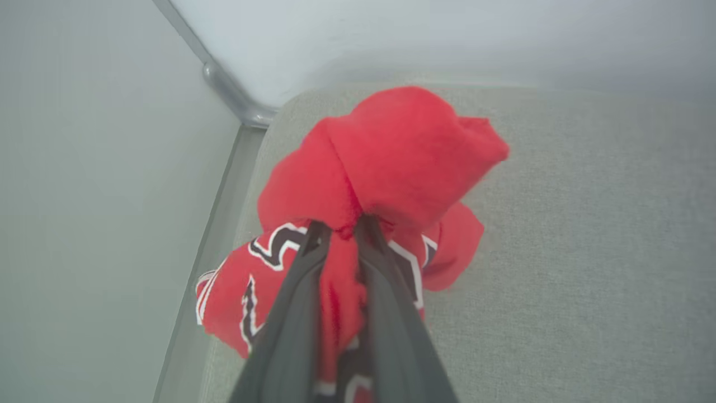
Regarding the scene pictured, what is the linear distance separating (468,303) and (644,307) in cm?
15.1

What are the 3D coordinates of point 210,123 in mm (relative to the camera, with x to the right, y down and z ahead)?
(-300, -142, 559)

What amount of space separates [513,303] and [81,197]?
1.704 ft

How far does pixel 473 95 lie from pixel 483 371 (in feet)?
0.941

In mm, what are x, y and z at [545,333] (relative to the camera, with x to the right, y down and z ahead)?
(161, 120, 224)

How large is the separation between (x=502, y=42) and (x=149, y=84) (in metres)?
0.566

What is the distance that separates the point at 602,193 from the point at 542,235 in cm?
7.8

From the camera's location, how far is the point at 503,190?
271mm

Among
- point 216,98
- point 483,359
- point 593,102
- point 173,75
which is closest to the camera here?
point 483,359

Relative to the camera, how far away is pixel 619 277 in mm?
230

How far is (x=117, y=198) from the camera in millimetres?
393

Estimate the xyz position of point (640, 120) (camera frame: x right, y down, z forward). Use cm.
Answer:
(32.0, -8.1, 28.9)

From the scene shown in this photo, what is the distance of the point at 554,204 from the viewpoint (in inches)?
10.25

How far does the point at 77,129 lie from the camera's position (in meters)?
0.329

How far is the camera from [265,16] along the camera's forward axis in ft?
1.527

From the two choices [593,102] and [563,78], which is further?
[563,78]

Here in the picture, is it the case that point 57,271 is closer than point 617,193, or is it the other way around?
point 617,193

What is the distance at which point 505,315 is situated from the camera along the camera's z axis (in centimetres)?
23.3

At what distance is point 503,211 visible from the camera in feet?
0.865

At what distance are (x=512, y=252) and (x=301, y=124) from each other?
27.1 cm

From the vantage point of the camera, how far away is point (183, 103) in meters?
0.489

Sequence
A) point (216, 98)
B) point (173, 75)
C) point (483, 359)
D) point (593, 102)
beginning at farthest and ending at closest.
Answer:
point (216, 98)
point (173, 75)
point (593, 102)
point (483, 359)

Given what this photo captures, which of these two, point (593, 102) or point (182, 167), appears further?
point (182, 167)
